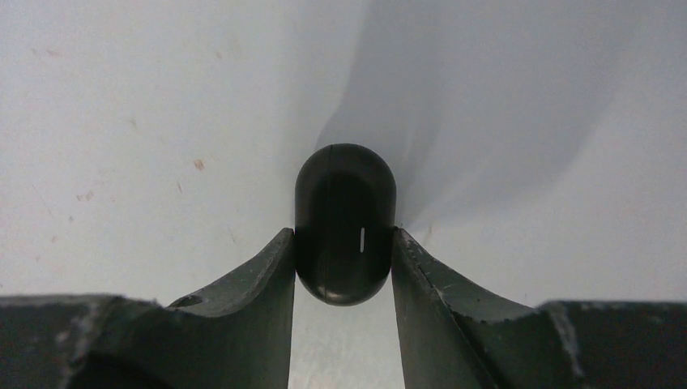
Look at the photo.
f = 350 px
- How far does the black earbud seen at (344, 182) sit from the gripper fingertips?
1. 84 millimetres
2. 34 millimetres
3. 53 millimetres
- 2
